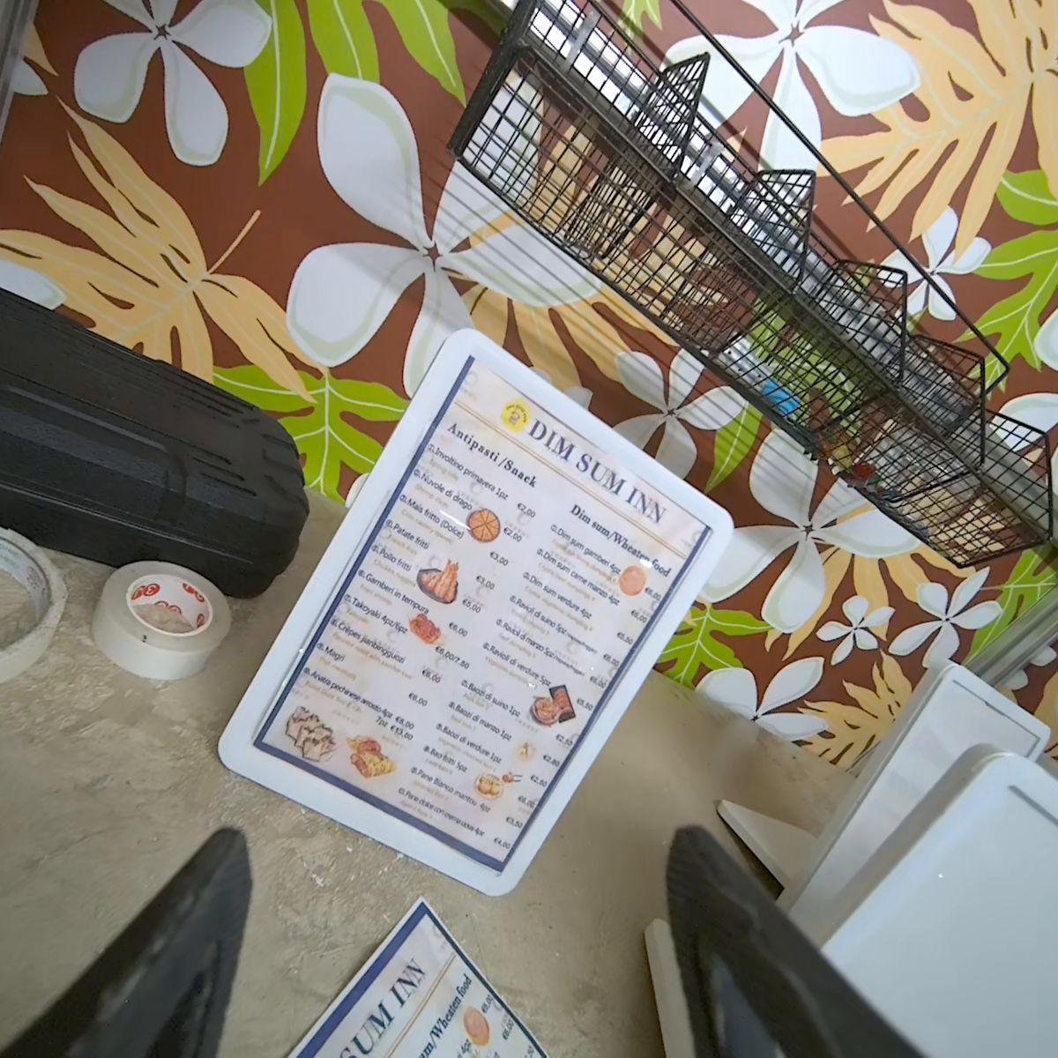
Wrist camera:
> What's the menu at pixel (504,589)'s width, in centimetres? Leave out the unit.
14.1
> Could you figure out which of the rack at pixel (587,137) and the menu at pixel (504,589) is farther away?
rack
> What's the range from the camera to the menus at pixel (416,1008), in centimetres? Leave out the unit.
24.4
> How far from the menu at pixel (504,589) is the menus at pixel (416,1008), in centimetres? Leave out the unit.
16.7
